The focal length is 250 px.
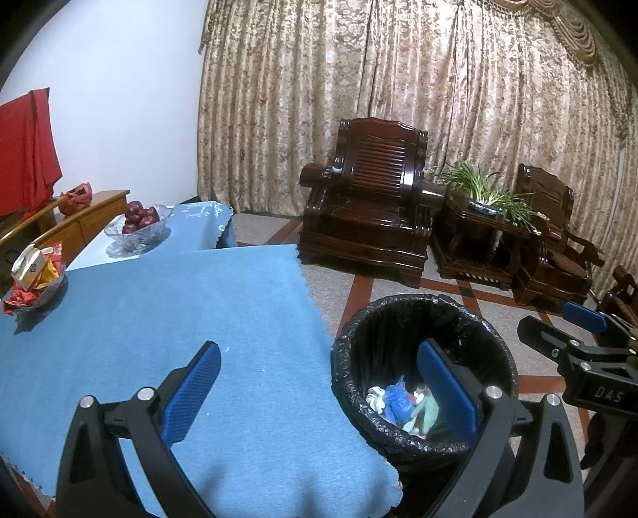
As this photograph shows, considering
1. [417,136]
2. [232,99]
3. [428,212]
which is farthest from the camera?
[232,99]

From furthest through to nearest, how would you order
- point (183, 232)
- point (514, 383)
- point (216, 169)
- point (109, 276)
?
point (216, 169)
point (183, 232)
point (109, 276)
point (514, 383)

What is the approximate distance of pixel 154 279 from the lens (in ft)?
1.69

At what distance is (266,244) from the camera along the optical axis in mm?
1800

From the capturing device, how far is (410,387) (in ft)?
1.78

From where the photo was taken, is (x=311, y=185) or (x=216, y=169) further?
(x=216, y=169)

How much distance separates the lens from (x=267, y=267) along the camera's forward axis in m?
0.60

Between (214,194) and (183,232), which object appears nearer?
(183,232)

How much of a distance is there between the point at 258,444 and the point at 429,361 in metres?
0.27

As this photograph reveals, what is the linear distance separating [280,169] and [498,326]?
7.121 feet

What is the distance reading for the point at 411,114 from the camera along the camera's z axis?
1.60 metres

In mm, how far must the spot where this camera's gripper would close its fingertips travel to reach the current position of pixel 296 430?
230

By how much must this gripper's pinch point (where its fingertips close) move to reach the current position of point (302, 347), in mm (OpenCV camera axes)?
(-28, 96, 272)

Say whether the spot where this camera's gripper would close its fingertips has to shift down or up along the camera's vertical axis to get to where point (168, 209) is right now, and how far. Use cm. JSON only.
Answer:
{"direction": "up", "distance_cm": 25.5}

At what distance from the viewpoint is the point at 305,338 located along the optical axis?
424mm

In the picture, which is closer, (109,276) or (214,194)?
(109,276)

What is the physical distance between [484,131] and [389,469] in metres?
2.23

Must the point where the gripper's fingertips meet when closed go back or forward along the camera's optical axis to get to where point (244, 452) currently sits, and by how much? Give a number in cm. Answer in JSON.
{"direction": "forward", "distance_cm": 10.7}

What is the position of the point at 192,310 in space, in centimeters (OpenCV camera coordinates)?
(-26.0, 8.0, 45.1)

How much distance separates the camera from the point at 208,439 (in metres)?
0.24

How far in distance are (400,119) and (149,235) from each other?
192.9cm

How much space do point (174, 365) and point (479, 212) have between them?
5.692 feet

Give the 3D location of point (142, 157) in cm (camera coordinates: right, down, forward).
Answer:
(-150.5, -97.0, 150.6)

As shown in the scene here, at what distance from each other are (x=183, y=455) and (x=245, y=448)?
0.288ft

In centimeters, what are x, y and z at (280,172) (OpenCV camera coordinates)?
(-37.2, -93.1, 216.3)

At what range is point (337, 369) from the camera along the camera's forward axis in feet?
1.11

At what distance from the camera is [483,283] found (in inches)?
60.00
